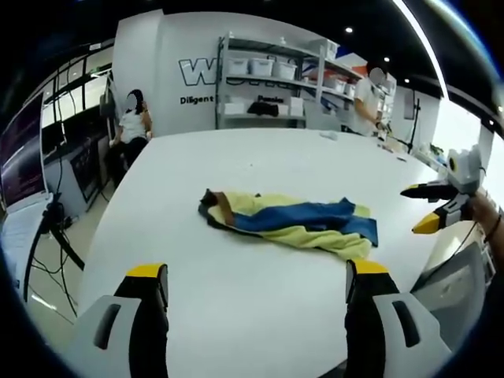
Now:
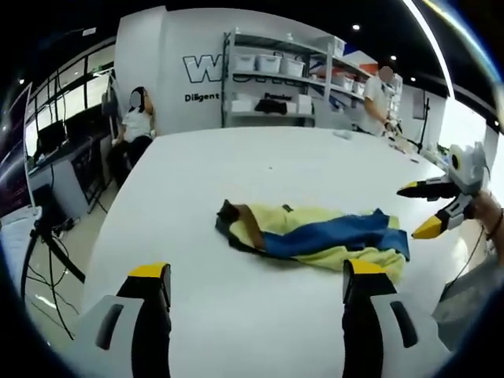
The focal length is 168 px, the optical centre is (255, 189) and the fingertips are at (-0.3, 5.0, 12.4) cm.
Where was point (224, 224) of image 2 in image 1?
[204, 208]
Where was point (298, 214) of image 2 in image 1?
[264, 199]
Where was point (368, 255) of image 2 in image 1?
[327, 236]
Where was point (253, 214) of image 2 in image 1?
[228, 199]
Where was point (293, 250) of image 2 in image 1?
[257, 227]
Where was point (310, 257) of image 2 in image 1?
[271, 233]
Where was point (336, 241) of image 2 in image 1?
[295, 221]
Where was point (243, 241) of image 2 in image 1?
[218, 220]
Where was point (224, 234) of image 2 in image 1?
[204, 216]
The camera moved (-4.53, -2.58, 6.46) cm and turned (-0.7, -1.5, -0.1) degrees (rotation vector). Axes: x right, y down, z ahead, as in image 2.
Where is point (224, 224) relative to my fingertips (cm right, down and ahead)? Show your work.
In image 1: (204, 208)
Lens distortion: small
Corrected for the turn = (204, 208) rotated by (0.7, 1.5, 0.1) degrees = (209, 206)
Shift in y = 206 - 224 = -18 px
Pixels from centre = 206 - 189 = 17 px
Depth = (focal length * move down - pixels from centre * move ahead) / shift = (168 * (-2.58) - 17 * 6.46) / (-18) = (-433.44 - 109.82) / (-18) = -543.26 / (-18) = 30.2 cm
Right of the camera: about -5.8 cm
Down from the camera: about 6.5 cm
Offset = (right, down, depth) - fingertips = (-5.8, 6.5, 30.2) - (-0.3, 5.0, 12.4) = (-5.5, 1.5, 17.8) cm
Between the fingers? no
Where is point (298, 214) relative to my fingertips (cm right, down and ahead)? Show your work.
In image 1: (264, 199)
Lens distortion: small
Corrected for the turn = (264, 199) rotated by (0.7, 1.5, 0.1) degrees = (268, 197)
Shift in x = 268 - 298 = -30 px
Pixels from centre = 268 - 255 = 13 px
Depth = (focal length * move right - pixels from centre * move ahead) / shift = (168 * (-4.53) - 13 * 6.46) / (-30) = (-761.04 - 83.98) / (-30) = -845.02 / (-30) = 28.2 cm
Right of the camera: about 7.5 cm
Down from the camera: about 4.4 cm
Offset = (right, down, depth) - fingertips = (7.5, 4.4, 28.2) - (-0.3, 5.0, 12.4) = (7.8, -0.6, 15.8) cm
Between the fingers? no
